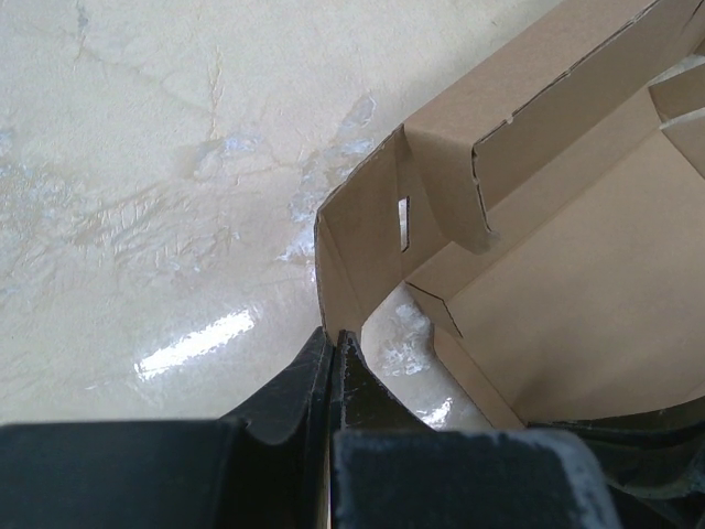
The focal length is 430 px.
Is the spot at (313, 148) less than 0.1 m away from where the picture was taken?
No
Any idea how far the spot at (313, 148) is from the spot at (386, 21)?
Around 0.099 m, point to point.
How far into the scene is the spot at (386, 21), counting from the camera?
0.277 m or so.
